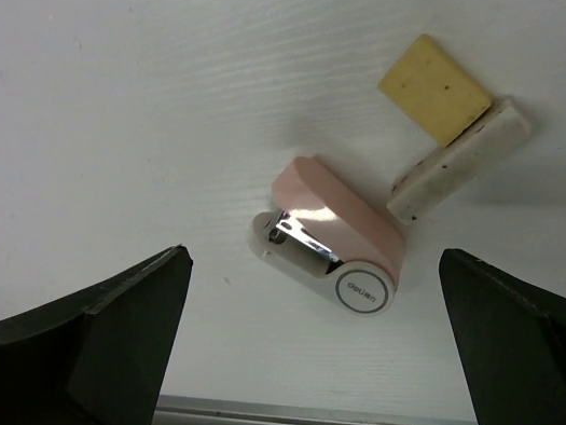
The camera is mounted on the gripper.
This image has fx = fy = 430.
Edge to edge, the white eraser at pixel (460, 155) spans 0.5 inches.
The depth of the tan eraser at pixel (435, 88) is 5.5 inches.
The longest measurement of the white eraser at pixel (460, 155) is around 2.1 inches.
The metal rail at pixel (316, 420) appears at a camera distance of 10.0 inches.
